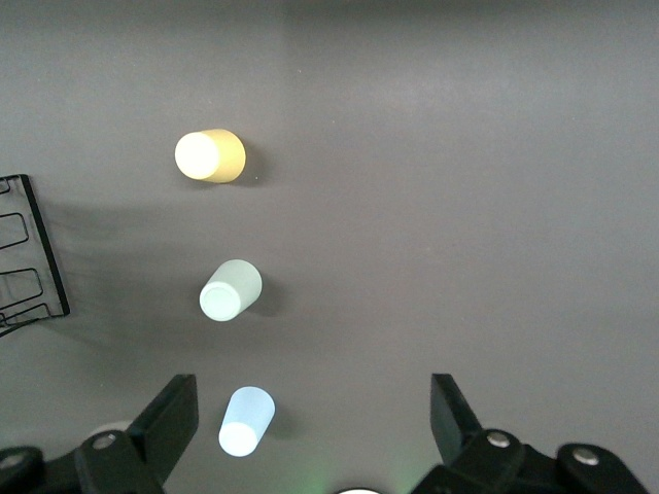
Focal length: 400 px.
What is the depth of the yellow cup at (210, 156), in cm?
51.2
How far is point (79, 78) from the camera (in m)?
0.557
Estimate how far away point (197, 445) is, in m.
0.686
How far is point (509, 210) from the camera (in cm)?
56.6
